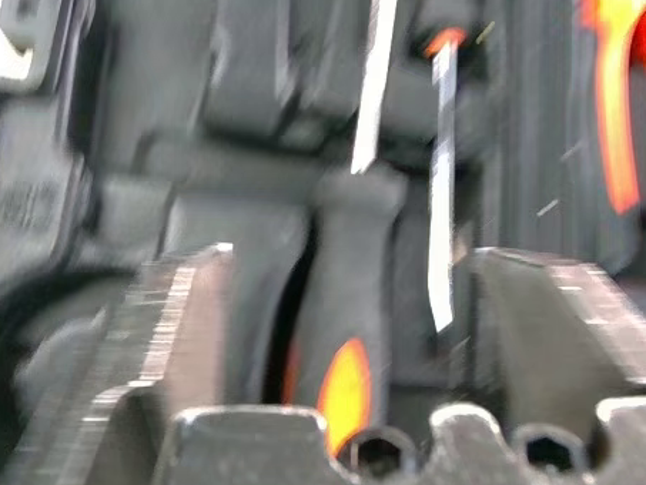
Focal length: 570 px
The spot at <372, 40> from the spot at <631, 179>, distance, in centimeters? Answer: Approximately 9.0 cm
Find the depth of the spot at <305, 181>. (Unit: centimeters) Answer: Approximately 16.7 cm
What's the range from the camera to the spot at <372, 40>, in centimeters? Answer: Approximately 16.7 cm
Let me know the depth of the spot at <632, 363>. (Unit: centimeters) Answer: Approximately 6.5 cm
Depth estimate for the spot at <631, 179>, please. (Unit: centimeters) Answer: Approximately 17.4 cm
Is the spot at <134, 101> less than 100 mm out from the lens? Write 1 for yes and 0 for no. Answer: 0
